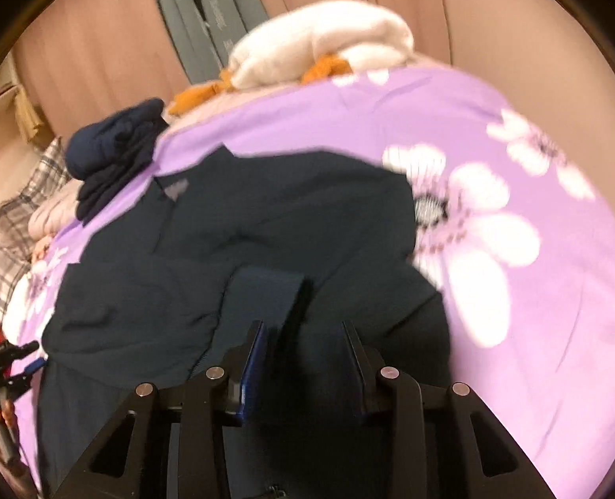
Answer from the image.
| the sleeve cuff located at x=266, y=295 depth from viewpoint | 13.9 centimetres |
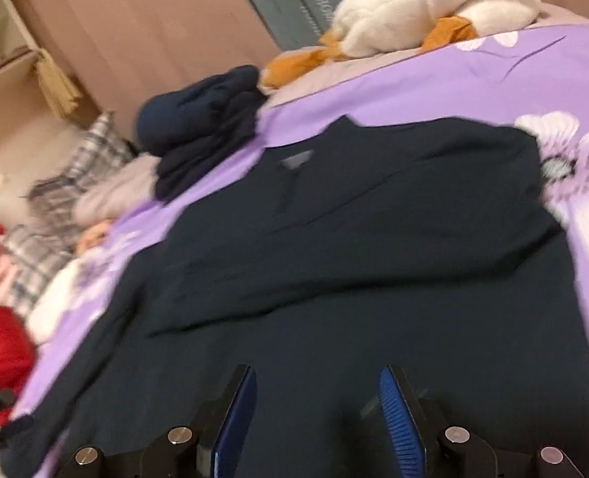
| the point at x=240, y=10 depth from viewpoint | 108.9 centimetres |
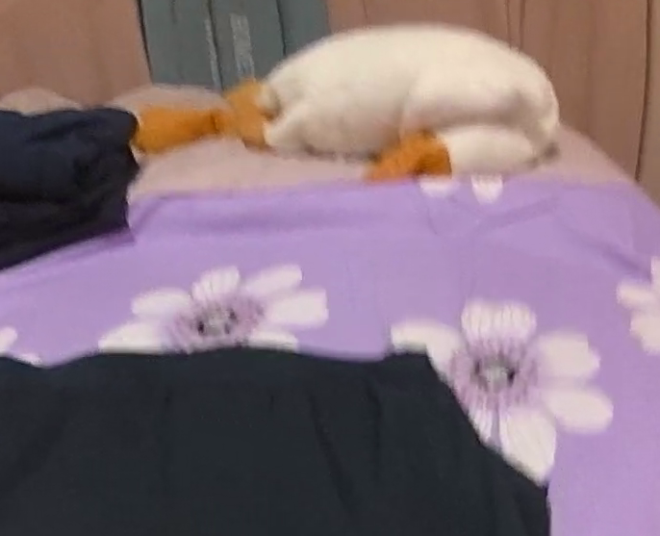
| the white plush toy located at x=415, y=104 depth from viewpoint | 85.9 centimetres |
